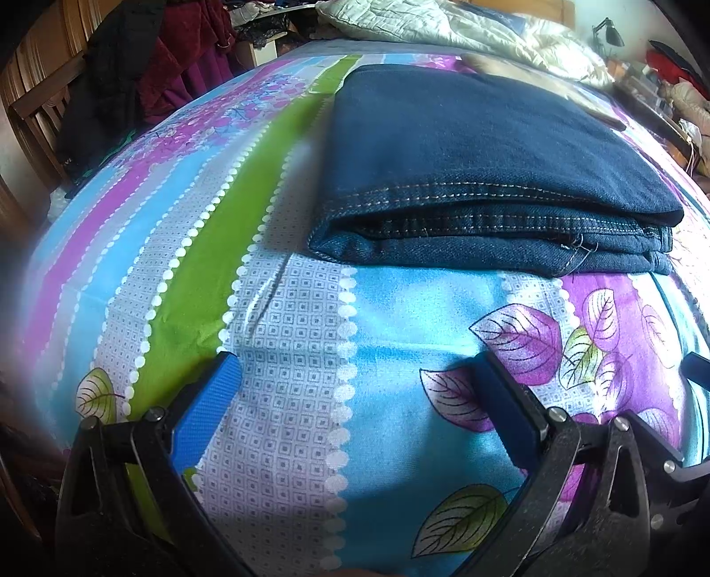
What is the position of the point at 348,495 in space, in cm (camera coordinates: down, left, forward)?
(7.3, 0.2, 7.5)

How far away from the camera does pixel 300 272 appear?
0.128m

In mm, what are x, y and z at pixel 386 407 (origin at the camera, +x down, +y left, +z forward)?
(45, -12, 93)

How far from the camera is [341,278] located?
0.125m

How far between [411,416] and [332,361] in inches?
1.45

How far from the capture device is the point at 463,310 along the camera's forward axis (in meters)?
0.113

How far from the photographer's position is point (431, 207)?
0.116 m

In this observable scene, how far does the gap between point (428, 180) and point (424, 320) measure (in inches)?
2.41

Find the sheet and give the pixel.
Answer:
[275, 355]

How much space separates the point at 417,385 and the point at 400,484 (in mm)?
39

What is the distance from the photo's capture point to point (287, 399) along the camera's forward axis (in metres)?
0.097

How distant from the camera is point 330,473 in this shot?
0.263 ft

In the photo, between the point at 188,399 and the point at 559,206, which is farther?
the point at 559,206

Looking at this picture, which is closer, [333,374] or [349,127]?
[333,374]

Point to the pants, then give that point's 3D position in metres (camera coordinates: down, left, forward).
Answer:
[488, 177], at (-0.049, -0.062, 0.109)

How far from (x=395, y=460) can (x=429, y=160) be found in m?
0.133

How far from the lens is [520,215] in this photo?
0.116 metres

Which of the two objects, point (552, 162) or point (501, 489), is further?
point (552, 162)

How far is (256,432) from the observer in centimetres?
8.9
